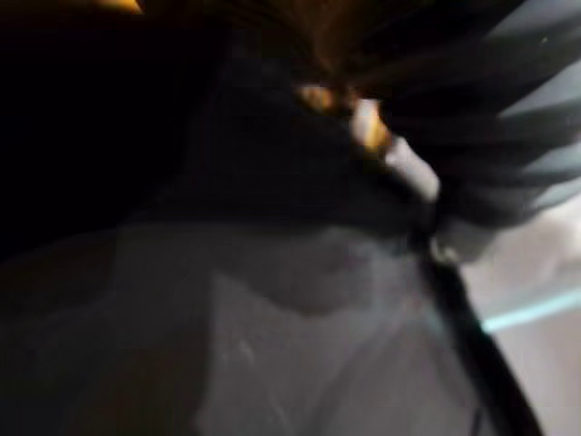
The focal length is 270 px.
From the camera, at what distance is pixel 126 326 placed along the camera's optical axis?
2.56 inches

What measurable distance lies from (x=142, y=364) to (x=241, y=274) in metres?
0.031

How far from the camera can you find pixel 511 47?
3.06 inches

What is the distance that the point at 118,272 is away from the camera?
6.9 cm

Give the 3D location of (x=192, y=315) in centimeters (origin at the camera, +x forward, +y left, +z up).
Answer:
(7.2, 2.7, -2.3)

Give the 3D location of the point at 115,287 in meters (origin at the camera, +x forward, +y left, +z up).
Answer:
(0.067, 0.044, -0.015)

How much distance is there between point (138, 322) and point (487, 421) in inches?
4.78

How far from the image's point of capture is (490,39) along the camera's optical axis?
0.076m

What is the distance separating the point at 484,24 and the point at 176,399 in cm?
12.3

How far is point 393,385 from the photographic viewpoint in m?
0.123

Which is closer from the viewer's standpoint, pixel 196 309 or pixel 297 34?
pixel 196 309

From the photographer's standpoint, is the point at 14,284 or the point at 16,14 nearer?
the point at 14,284

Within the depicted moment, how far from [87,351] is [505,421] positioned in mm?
135

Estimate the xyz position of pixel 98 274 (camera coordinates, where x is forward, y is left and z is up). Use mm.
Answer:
(67, 48, -12)

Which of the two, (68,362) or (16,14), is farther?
(16,14)

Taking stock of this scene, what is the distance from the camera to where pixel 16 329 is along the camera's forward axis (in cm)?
5.7

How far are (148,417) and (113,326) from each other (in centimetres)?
2.2

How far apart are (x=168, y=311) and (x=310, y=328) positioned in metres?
0.051

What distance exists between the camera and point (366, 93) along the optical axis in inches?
3.11

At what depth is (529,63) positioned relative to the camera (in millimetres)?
84

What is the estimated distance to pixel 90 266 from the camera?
0.219 feet
